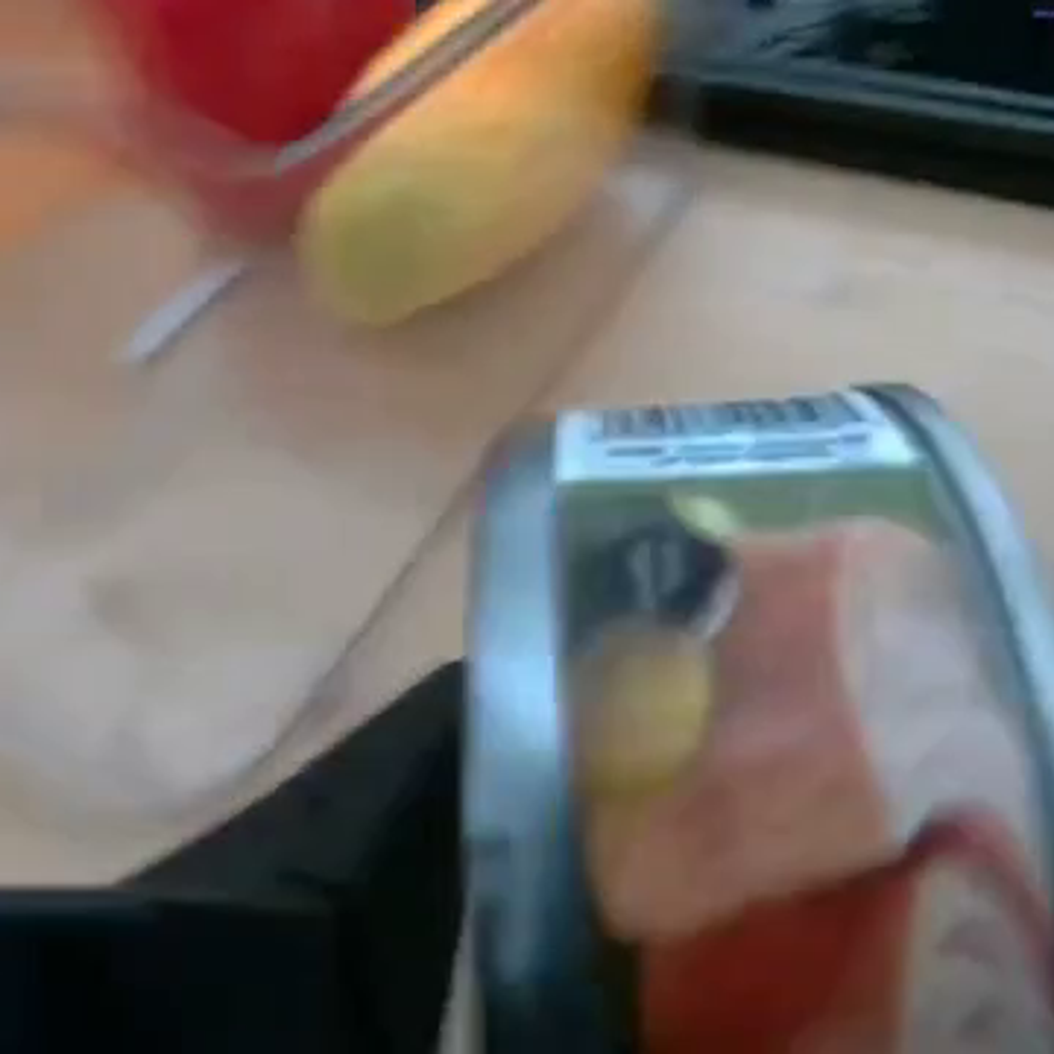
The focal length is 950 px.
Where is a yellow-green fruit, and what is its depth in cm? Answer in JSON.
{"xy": [469, 180], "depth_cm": 20.4}
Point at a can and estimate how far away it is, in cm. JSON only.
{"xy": [800, 862], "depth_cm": 6.5}
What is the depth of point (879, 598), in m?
0.074
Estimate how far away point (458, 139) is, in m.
0.202
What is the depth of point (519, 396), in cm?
21.0
